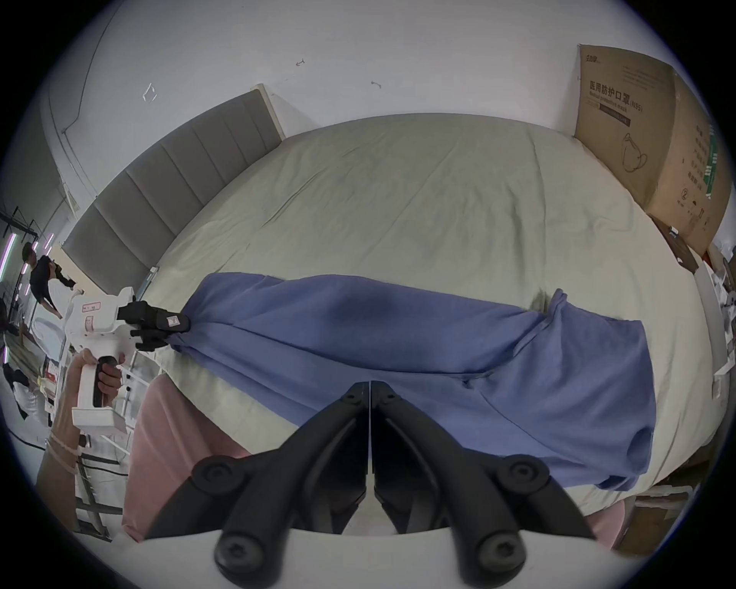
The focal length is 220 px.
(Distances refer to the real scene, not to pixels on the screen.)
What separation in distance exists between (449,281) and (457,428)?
0.153 meters

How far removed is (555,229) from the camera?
239 millimetres

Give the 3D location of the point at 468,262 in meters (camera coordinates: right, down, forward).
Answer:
(0.121, -0.039, 0.242)

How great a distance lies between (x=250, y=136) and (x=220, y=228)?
700 millimetres

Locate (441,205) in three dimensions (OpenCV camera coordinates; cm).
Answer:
(11.5, -14.0, 31.1)

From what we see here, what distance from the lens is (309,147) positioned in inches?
26.69

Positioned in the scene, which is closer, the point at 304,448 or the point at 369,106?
the point at 304,448

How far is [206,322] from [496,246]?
42.5 cm

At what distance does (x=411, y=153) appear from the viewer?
1.467 feet

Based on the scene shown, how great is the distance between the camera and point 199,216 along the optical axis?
1.960 ft

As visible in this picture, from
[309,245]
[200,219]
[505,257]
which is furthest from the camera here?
[200,219]

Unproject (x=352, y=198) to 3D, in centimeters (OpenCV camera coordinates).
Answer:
(-2.8, -17.8, 37.4)

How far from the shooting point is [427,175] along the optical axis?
1.221 ft

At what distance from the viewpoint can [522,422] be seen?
0.128 meters

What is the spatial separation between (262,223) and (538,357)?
0.494 m

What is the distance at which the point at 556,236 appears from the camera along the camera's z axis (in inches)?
9.12

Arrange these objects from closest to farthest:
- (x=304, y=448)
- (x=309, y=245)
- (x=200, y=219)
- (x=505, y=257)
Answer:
(x=304, y=448)
(x=505, y=257)
(x=309, y=245)
(x=200, y=219)

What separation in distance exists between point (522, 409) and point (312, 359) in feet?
0.646

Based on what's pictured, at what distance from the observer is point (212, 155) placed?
627 millimetres

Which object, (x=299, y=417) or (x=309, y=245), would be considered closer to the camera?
(x=299, y=417)

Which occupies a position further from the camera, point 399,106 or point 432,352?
point 399,106

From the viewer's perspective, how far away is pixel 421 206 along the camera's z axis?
1.049 feet

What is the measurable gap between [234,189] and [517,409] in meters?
0.912
